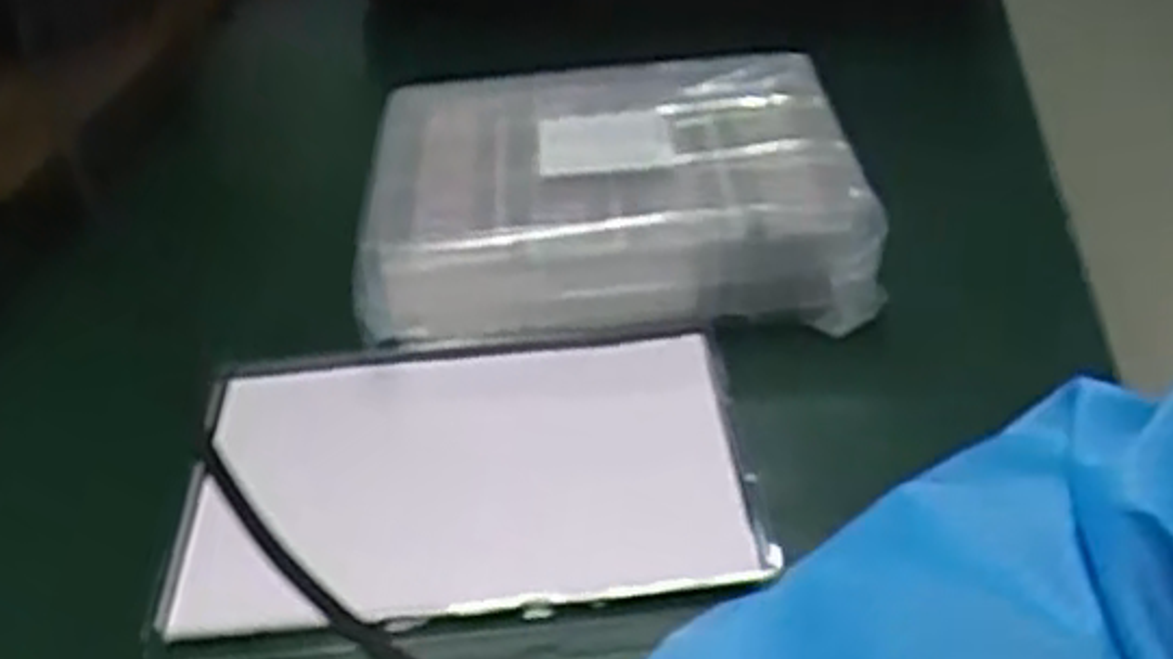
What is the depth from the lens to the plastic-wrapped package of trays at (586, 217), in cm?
62.2
